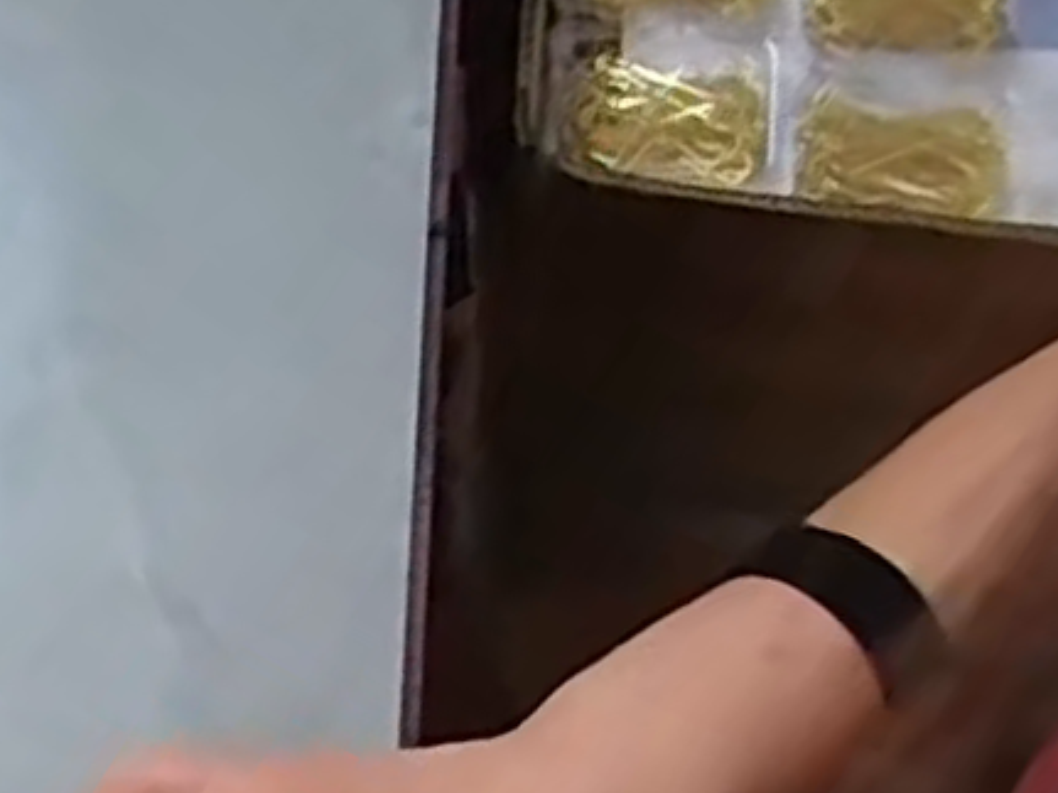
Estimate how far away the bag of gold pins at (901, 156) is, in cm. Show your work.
Opposite edges: (798, 148), (1009, 168)
Actual size ≈ 7.6 cm
Size in the image = √((1009 − 798)² + (168 − 148)²) = 212 px
Focal length ≈ 1620 px
Distance from the camera = focal length × actual size / size in the image = 1620 × 7.6 / 212 = 58.1 cm
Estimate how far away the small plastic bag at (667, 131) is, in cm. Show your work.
Opposite edges: (569, 112), (766, 140)
Actual size ≈ 7.2 cm
Size in the image = √((766 − 569)² + (140 − 112)²) = 199 px
Distance from the camera = focal length × actual size / size in the image = 1620 × 7.2 / 199 = 58.6 cm
